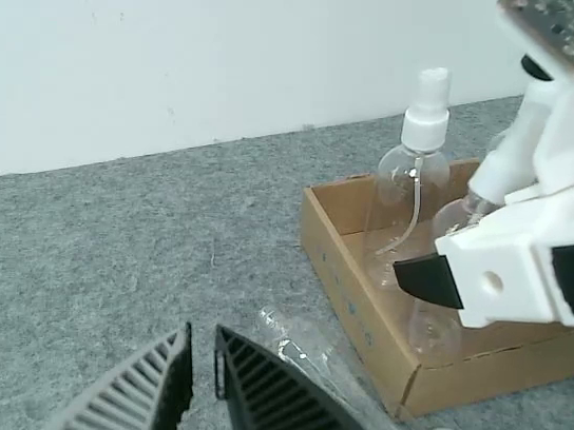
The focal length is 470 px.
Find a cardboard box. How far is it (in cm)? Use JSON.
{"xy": [506, 357], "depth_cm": 24.9}
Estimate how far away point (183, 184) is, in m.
0.433
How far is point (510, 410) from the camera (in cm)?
26.9
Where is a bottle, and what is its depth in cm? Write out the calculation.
Position in the image: (413, 173)
Edge pixels: (383, 287), (438, 69)
Span in pixels = √((438 − 383)² + (287 − 69)²) = 225 px
True span ≈ 14.0 cm
Distance from the camera = focal length × true span / span in pixels = 470 × 14.0 / 225 = 29.2 cm
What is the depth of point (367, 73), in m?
0.484
